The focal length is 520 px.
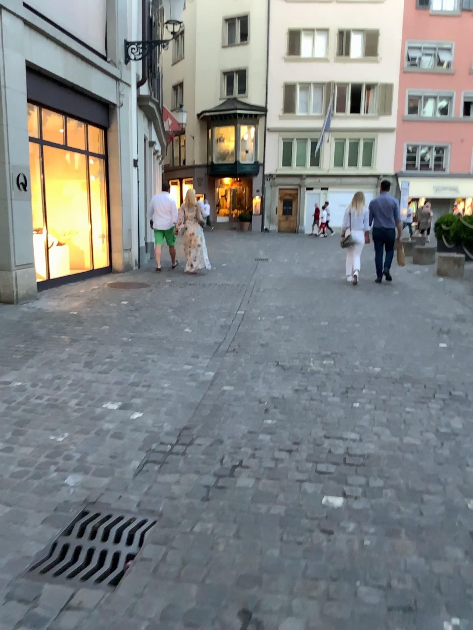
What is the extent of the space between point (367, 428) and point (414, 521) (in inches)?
38.2

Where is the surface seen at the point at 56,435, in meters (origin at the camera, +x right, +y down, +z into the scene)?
(-1.05, 0.75, 3.06)

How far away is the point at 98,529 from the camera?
88.4 inches

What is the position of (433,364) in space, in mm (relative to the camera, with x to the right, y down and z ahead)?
(1685, 478, 4441)

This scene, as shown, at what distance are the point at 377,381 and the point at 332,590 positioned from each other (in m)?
2.36

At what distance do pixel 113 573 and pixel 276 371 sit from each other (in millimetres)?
2495

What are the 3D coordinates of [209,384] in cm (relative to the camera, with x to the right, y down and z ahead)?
(-20, 58, 401)

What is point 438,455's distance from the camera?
9.23 ft

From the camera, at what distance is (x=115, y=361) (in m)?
4.46

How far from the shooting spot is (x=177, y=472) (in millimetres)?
2689

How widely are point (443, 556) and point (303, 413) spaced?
1.48 meters

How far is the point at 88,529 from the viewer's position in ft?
7.37

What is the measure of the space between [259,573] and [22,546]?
0.96 metres

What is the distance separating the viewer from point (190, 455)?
287cm

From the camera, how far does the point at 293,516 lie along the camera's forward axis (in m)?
2.28

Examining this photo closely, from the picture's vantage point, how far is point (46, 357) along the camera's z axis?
176 inches

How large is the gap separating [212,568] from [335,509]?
0.65 metres

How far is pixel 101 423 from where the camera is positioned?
3252 mm
